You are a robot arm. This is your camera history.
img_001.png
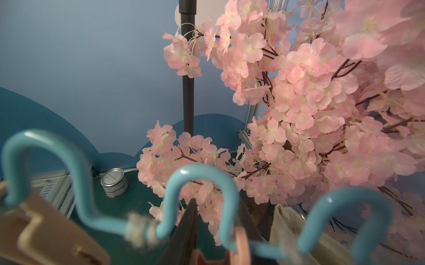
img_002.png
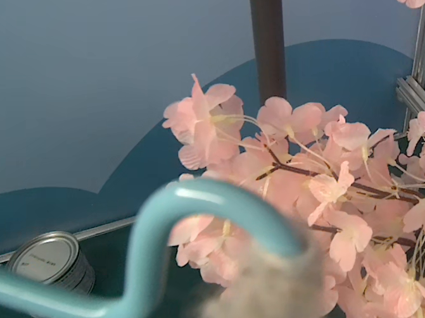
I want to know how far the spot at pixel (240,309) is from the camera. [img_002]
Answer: 6.6 centimeters
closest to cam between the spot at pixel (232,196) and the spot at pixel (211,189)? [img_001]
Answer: the spot at pixel (232,196)
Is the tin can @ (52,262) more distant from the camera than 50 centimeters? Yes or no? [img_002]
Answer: yes
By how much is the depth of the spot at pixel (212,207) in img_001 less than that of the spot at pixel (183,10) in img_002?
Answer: 34.8 centimeters
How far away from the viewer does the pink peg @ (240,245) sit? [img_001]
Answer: 6.3 centimeters
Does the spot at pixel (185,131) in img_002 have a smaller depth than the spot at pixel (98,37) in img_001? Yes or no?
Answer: yes
